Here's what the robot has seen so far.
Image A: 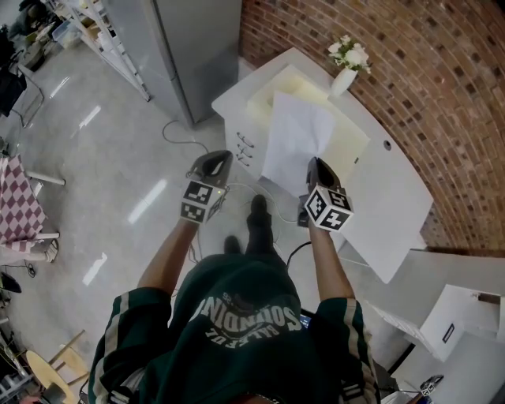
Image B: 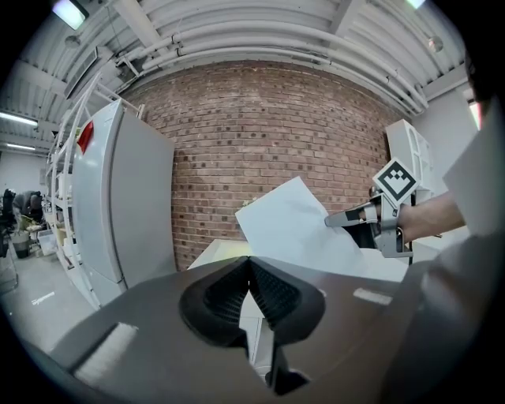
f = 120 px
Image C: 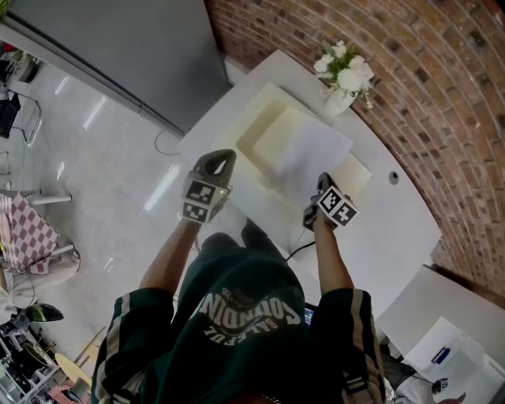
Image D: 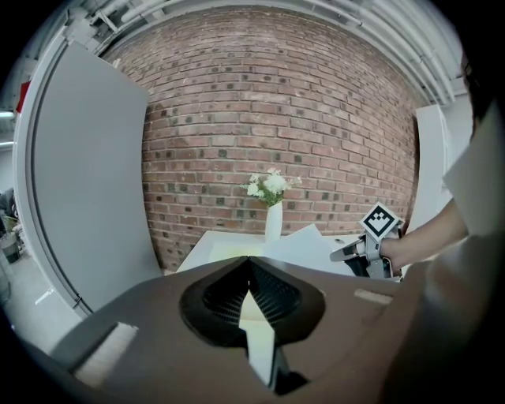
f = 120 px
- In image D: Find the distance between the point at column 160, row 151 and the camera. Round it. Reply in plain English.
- In camera coordinates, the point at column 160, row 151 has a depth of 21 inches.
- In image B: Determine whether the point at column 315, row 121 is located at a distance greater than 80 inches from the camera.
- no
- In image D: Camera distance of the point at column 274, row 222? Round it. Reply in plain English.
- In camera coordinates, the point at column 274, row 222 has a depth of 20 inches.
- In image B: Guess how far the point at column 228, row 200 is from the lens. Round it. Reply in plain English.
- The depth of the point at column 228, row 200 is 35 inches.
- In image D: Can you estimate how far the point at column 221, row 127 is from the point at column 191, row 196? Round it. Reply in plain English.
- In the real scene, the point at column 191, row 196 and the point at column 221, row 127 are separated by 15 inches, point to point.
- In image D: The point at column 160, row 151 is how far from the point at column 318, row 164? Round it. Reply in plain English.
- The vector from the point at column 318, row 164 to the point at column 160, row 151 has a length of 33 inches.
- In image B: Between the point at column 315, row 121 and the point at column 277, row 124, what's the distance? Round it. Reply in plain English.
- Measured in 3D, the distance from the point at column 315, row 121 to the point at column 277, row 124 is 14 inches.
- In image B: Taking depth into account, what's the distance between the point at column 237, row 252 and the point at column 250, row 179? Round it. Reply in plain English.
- The 3D distance between the point at column 237, row 252 and the point at column 250, row 179 comes to 21 inches.
